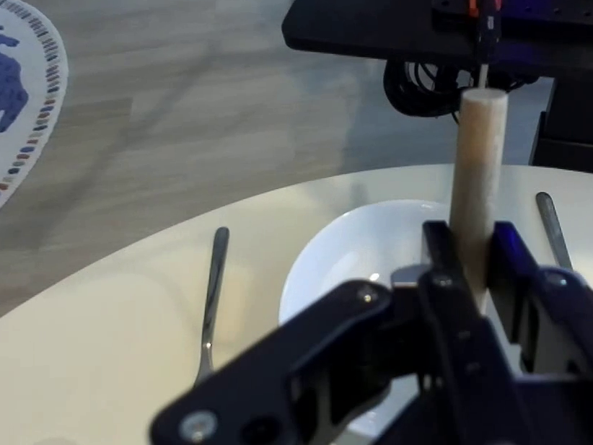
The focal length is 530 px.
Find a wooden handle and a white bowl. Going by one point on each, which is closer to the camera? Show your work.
Wooden handle: pixel (483, 105), depth ≈ 14.7 cm
White bowl: pixel (364, 246), depth ≈ 42.2 cm
Comparison: 14.7 < 42.2
Closer to the camera: wooden handle
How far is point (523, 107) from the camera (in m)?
1.47
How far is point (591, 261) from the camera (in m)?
0.43
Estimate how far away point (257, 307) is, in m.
0.44
